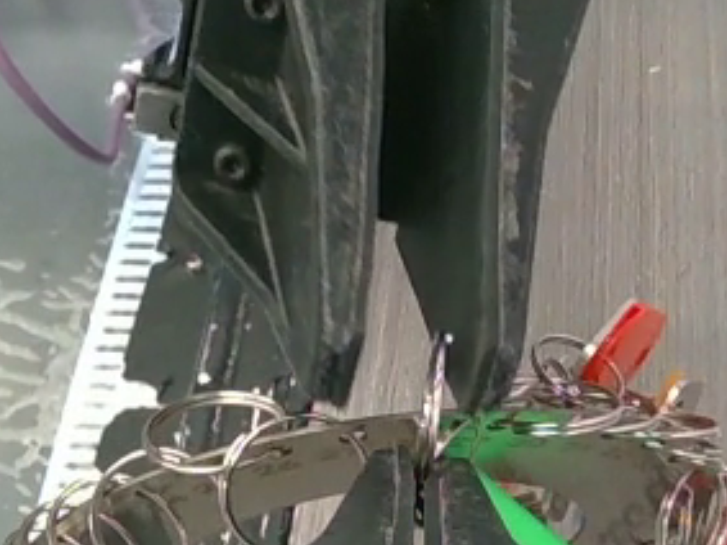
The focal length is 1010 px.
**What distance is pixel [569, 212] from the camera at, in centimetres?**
roughly 55 cm

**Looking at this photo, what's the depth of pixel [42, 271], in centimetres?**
roughly 58 cm

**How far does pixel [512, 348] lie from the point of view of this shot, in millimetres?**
roughly 146 mm

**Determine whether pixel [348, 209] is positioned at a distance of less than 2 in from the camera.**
no

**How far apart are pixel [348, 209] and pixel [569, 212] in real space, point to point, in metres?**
roughly 0.43 m

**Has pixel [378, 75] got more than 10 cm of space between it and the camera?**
yes

